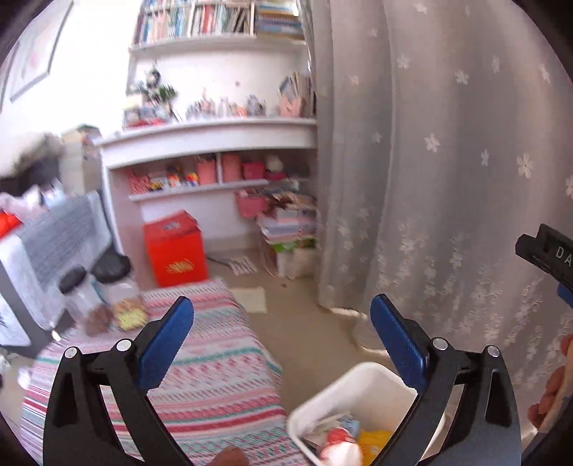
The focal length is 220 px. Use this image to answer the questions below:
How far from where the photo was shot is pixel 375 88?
19.02 inches

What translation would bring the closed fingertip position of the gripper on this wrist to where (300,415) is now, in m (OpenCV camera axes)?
(0.029, 0.250, 0.137)

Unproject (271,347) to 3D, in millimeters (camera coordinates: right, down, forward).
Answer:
(-35, 384, 701)

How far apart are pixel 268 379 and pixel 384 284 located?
0.370m

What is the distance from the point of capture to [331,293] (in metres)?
0.816

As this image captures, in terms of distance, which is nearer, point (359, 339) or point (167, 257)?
point (359, 339)

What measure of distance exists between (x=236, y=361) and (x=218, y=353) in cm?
4.4

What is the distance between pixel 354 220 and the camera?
682mm

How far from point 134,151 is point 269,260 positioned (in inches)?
33.16

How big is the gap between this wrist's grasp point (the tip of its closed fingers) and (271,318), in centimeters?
76.2

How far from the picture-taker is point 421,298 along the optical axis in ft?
1.606

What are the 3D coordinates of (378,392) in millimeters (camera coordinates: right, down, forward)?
(200, 321, 340)

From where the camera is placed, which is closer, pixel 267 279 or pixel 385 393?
pixel 385 393

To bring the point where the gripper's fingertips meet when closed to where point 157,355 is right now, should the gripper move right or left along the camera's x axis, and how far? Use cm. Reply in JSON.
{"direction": "left", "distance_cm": 4.9}

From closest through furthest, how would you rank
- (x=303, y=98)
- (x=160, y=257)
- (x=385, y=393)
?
(x=385, y=393), (x=303, y=98), (x=160, y=257)

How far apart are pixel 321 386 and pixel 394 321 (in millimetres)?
630

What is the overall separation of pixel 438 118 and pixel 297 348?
0.784m

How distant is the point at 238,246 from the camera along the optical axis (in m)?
1.369

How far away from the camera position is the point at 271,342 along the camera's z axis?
72.2 centimetres

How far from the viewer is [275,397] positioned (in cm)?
30.6

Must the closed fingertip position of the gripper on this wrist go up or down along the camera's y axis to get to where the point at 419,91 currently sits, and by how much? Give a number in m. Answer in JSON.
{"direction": "up", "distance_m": 0.348}

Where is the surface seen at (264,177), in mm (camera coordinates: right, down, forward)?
(-91, -309, 1111)

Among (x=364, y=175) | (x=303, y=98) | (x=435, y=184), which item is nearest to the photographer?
(x=435, y=184)

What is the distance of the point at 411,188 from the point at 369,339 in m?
0.475

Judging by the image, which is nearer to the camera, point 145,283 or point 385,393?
point 385,393

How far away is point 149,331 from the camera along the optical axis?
73 mm

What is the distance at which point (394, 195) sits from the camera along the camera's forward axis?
1.505ft
